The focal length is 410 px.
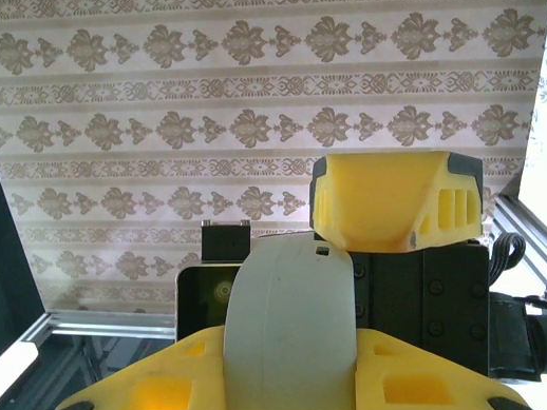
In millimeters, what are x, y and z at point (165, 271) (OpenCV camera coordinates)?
(-225, 138, 868)

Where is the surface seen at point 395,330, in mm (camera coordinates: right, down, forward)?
(48, 50, 163)

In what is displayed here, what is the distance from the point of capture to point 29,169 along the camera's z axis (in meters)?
0.82

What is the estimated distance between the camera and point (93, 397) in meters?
0.07

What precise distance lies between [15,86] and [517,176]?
90.4 centimetres

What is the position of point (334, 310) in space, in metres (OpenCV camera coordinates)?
(0.012, 0.020, 0.080)

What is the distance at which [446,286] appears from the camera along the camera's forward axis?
158 mm

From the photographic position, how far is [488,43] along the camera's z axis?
613mm

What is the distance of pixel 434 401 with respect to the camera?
0.07 metres

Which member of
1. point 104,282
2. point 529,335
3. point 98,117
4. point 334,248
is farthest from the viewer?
point 104,282

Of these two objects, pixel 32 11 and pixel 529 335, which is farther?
pixel 32 11

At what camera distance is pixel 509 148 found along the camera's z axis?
0.67 m

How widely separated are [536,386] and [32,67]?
95.3cm

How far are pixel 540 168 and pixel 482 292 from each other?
493 millimetres

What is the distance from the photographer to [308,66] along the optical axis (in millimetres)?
665

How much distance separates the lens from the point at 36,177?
82.7 cm

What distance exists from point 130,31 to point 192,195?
0.30 meters

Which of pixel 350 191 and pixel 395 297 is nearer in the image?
pixel 350 191

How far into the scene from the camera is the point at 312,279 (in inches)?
3.33

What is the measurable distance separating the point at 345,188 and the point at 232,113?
0.64 metres

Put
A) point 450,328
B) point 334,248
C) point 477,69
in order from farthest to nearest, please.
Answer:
point 477,69, point 450,328, point 334,248

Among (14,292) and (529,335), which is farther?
(14,292)

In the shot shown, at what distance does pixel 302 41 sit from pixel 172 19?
0.705 ft
